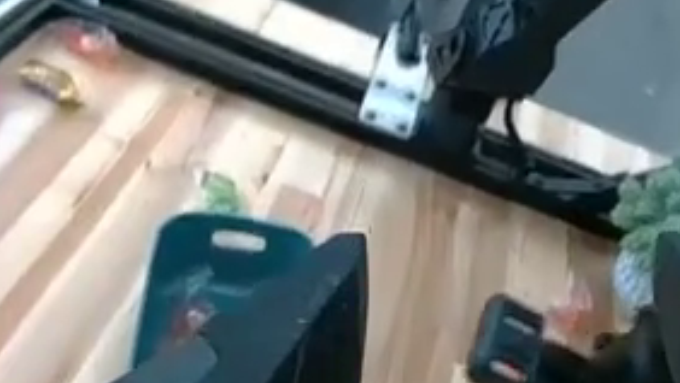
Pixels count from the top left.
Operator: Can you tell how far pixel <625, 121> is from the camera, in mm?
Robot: 2624mm
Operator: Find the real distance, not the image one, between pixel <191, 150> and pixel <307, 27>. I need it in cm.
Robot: 23.0cm
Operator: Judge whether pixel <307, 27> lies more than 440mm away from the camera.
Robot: yes
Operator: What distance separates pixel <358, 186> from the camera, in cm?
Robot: 66.9cm
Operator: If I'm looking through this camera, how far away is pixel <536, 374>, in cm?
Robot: 43.1cm
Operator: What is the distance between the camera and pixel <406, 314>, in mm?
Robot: 580mm
